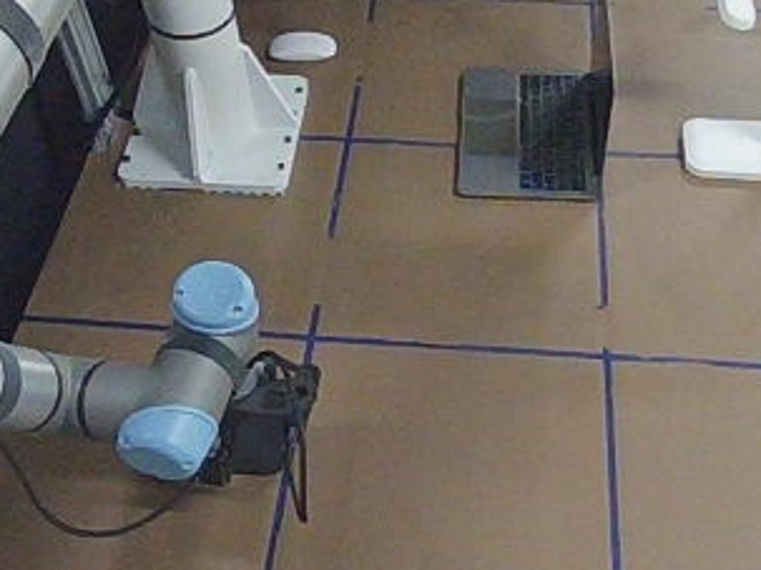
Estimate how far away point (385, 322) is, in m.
1.268
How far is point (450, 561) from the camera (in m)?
1.069
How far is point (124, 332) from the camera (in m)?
1.259
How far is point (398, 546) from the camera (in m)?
1.080
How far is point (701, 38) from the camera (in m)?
1.635
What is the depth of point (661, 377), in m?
1.221
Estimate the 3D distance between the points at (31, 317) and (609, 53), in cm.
103.4
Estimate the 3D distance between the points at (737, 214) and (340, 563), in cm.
79.5
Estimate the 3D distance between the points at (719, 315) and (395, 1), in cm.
87.0
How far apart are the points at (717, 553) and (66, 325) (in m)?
0.892
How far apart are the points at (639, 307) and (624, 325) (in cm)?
4.3
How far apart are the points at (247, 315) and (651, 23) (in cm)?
114.1
